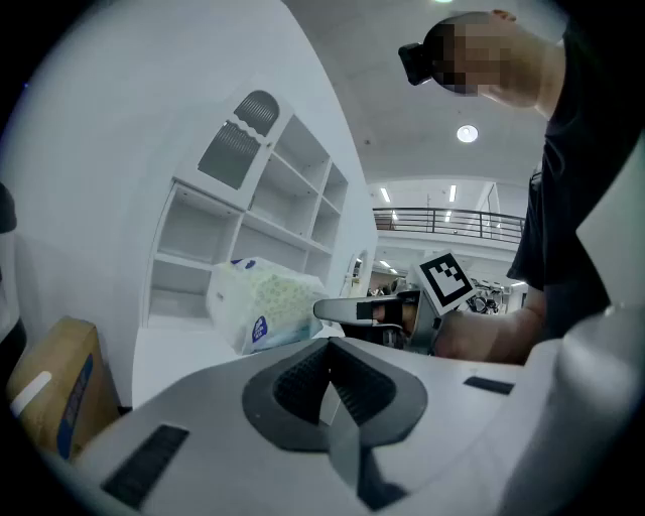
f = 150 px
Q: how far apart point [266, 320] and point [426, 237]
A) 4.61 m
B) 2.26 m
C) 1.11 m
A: A
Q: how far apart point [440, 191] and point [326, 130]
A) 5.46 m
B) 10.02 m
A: A
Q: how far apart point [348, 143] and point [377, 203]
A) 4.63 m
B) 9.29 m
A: A
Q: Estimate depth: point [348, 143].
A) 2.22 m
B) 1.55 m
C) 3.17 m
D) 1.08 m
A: B
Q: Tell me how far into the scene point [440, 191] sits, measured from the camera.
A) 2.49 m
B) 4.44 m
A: B
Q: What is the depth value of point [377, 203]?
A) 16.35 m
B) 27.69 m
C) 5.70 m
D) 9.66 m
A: C
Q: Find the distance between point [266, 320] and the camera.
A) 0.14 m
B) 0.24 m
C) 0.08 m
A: A
